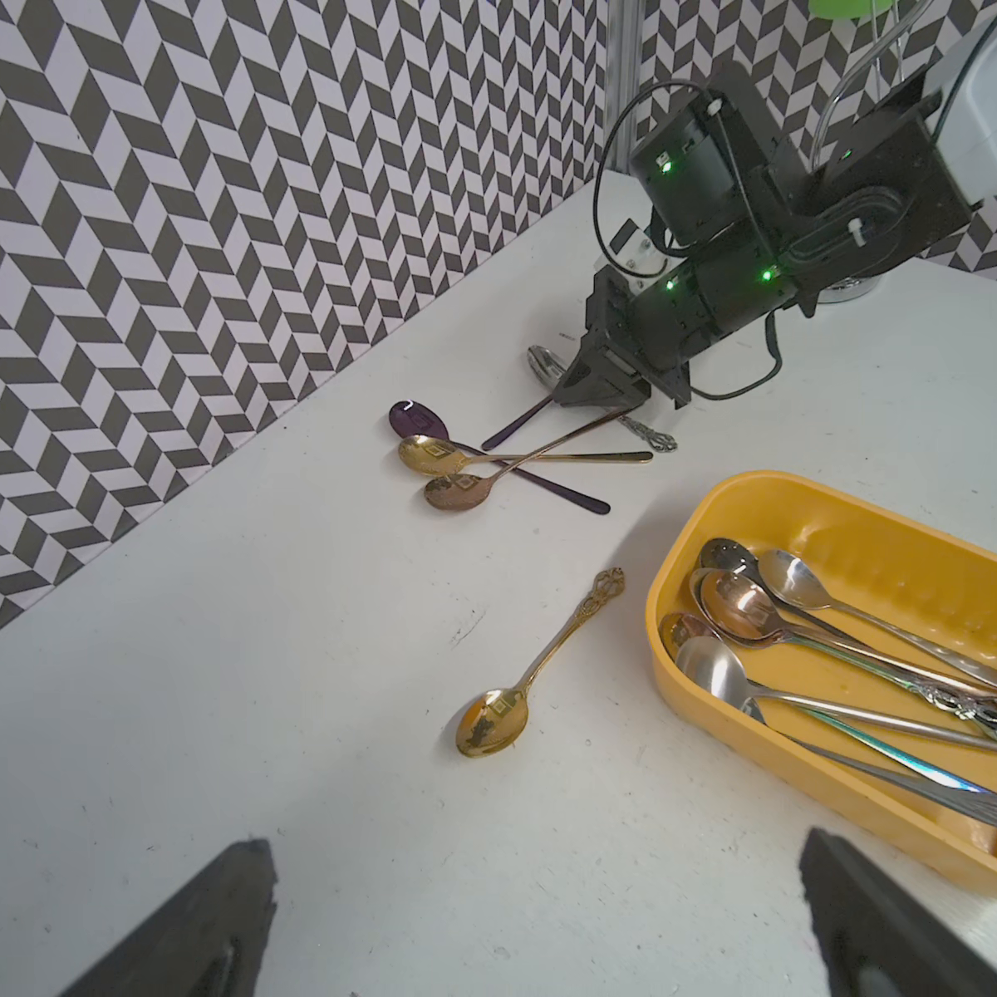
1. If both were identical tools, which would look larger to this wrist camera, the gold spoon at pixel (495, 718) or the dark purple spoon at pixel (412, 420)?
The gold spoon.
2. If the rule is 'grab the gold spoon at pixel (495, 718) unless it is closer to the camera than the dark purple spoon at pixel (412, 420)', should the gold spoon at pixel (495, 718) be grabbed?
No.
